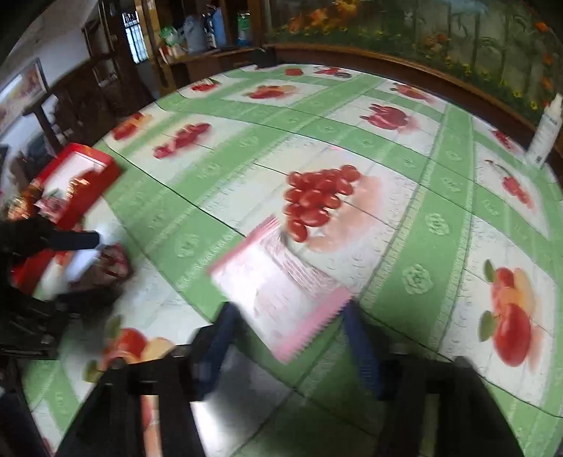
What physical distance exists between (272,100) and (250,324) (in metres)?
0.319

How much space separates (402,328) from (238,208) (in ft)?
0.462

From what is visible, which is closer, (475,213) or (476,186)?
(475,213)

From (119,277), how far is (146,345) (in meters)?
0.057

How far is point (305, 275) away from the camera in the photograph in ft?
0.427

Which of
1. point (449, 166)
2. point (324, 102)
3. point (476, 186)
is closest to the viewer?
point (476, 186)

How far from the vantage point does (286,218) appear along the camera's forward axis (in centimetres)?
16.3

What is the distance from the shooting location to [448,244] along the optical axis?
0.452 ft

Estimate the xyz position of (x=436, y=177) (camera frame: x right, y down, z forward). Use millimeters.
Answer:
(151, -54, 184)

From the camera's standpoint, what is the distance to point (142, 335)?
0.116m

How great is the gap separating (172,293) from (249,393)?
3.15 inches

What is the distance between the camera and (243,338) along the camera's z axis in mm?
114

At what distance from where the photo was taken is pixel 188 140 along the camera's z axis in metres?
0.262

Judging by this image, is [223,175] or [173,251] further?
[223,175]

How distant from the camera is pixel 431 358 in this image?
93 mm

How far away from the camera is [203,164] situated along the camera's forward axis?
221 mm

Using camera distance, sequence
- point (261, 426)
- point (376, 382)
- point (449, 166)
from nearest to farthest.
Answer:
point (376, 382), point (261, 426), point (449, 166)

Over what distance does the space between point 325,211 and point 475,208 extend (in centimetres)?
15.1

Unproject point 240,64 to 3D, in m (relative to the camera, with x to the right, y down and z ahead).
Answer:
(-0.271, -1.060, 1.178)

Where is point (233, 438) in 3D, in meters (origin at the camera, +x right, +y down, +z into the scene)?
(-0.026, 0.107, 0.078)

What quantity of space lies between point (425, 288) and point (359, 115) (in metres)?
0.239

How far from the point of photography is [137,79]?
249.0 centimetres
